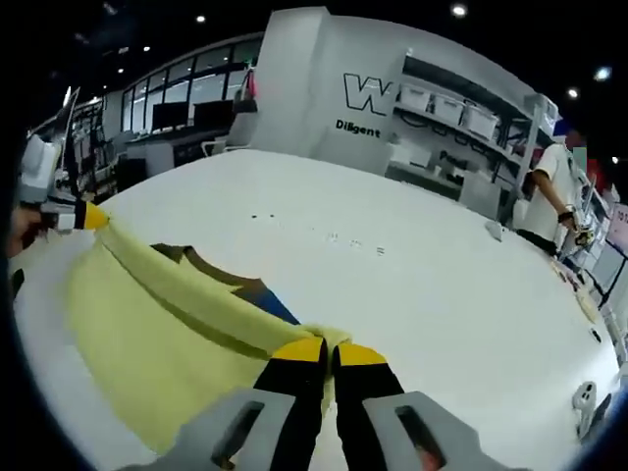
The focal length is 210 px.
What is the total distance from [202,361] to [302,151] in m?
2.624

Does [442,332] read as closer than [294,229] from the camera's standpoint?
Yes

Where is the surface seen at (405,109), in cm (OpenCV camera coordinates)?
(72.0, -122.1, 146.7)

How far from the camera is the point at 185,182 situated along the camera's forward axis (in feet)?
1.515

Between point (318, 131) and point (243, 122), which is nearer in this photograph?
point (243, 122)

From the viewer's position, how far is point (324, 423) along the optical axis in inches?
4.62

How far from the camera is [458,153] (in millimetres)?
1986

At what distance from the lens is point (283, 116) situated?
2.194 meters

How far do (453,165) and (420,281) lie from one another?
8.240 ft

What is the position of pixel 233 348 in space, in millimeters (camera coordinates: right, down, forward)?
(-83, 93, 155)

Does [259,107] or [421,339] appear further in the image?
[259,107]

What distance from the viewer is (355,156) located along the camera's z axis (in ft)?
3.429

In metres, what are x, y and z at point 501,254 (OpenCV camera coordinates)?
(0.525, 0.028, 0.451)

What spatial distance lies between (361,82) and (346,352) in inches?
105.76

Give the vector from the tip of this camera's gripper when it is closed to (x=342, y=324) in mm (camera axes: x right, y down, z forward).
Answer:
(7, 28, 80)

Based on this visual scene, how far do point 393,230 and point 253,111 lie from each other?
7.996 feet

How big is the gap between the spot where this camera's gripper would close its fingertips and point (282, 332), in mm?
40

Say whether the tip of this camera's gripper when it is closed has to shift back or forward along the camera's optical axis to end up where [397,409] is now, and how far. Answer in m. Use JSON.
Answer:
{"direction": "back", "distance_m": 0.078}

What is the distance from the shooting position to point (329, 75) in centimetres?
186.5

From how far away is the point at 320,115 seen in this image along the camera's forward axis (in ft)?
7.075

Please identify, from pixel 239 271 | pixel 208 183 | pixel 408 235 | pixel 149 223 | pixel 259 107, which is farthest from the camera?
pixel 259 107

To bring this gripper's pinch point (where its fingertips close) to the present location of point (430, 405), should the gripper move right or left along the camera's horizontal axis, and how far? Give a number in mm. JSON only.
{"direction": "right", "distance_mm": 23}

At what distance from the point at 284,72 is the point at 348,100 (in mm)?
920

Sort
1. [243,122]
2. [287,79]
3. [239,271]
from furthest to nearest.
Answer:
[287,79], [243,122], [239,271]

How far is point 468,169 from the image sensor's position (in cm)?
197.3

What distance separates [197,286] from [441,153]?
8.798ft

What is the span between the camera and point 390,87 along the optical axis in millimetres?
1826
